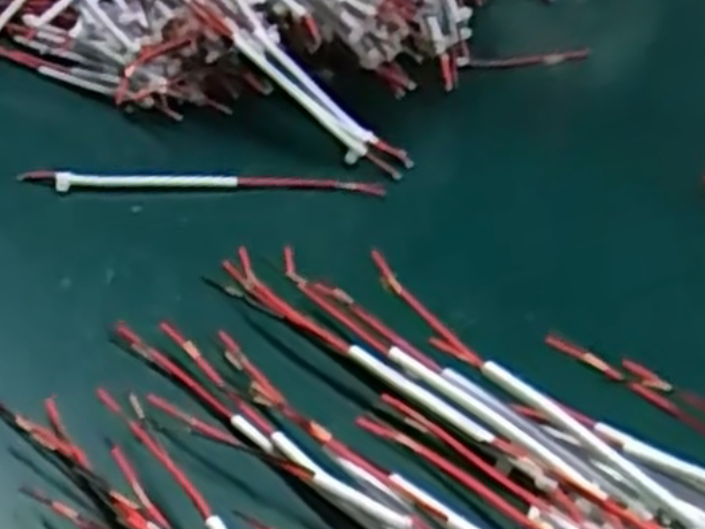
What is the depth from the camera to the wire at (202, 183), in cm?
44.3
